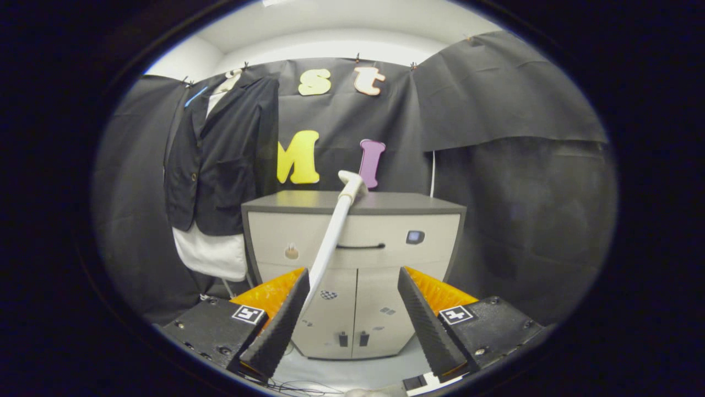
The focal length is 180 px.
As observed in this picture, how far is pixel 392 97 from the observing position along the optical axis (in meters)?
0.869

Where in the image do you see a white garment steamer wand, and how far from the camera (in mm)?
[336, 231], 297 mm

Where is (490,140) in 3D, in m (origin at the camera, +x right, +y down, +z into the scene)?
(0.494, -0.260, 0.480)

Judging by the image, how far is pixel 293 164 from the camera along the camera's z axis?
0.891 metres

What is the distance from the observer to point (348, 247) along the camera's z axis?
0.359 metres

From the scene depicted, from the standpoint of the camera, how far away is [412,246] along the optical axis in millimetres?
382

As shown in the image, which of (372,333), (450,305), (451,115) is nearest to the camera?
(450,305)

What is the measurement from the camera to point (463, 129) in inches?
23.31

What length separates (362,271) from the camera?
0.380 metres

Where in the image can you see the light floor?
(352,372)

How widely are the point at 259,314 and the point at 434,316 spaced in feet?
0.305

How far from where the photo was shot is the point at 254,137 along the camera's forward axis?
1.447 ft

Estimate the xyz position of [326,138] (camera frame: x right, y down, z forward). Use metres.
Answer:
(-0.168, -0.390, 0.892)

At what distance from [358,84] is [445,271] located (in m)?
1.127

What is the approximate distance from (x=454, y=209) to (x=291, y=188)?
2.626ft

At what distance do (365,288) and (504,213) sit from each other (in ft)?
1.936

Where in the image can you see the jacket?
[220, 154]

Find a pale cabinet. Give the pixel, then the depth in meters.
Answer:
(352, 275), 0.380 meters

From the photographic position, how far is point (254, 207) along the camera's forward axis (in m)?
0.334

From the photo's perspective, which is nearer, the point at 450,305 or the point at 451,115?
the point at 450,305

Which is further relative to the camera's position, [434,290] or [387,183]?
[387,183]
